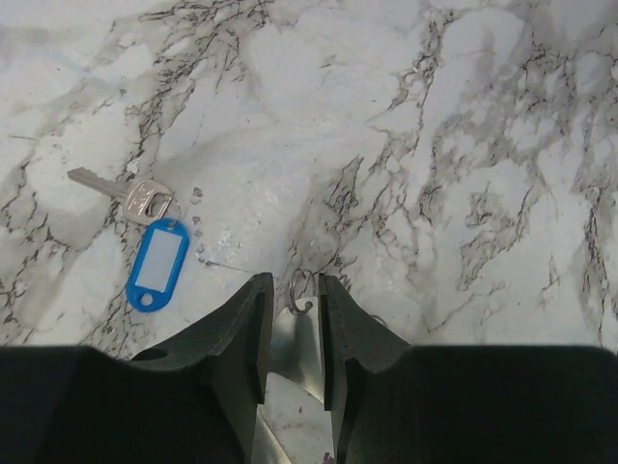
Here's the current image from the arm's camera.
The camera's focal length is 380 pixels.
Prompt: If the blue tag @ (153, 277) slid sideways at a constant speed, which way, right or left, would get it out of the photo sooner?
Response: left

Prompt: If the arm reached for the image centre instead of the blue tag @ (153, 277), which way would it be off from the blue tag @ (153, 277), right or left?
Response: right

